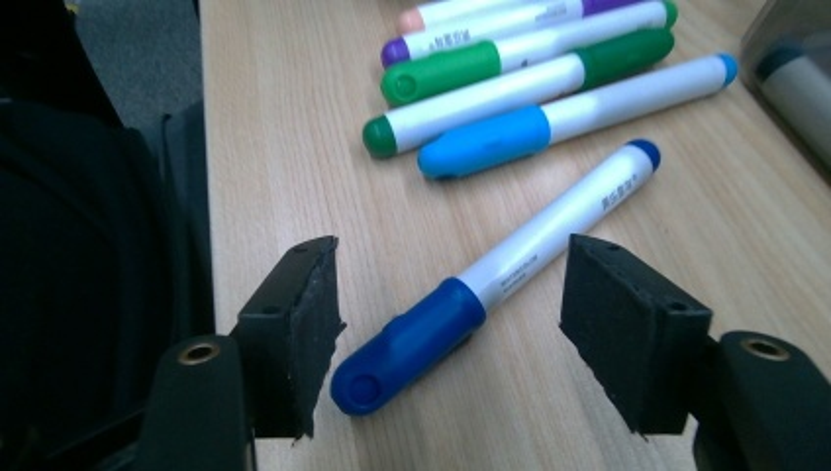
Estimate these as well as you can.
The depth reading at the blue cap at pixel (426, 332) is 116 millimetres.
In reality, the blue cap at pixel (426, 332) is 16 millimetres wide.
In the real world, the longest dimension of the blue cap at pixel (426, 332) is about 46 millimetres.
